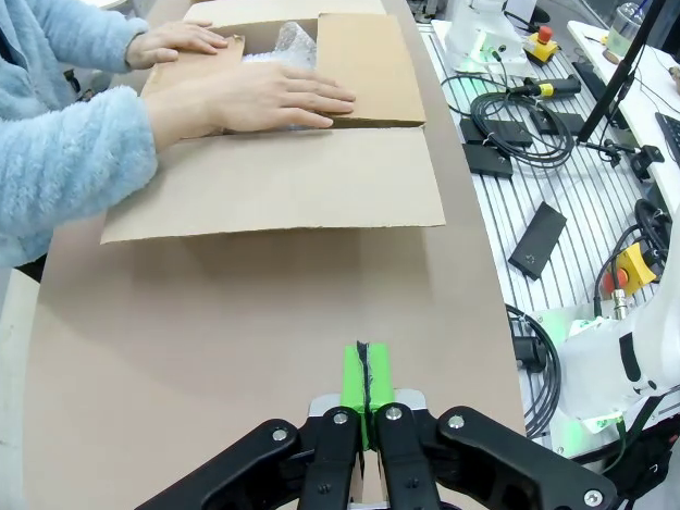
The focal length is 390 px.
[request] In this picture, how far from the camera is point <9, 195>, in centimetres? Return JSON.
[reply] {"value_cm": 27.8}
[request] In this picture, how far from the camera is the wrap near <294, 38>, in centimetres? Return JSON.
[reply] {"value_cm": 50.4}
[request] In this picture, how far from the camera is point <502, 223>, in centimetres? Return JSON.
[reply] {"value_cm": 65.6}
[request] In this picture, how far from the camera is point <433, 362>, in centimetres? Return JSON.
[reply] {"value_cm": 40.1}
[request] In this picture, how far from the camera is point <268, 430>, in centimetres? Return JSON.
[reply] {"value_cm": 9.9}
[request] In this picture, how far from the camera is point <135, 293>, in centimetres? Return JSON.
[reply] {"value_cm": 42.4}
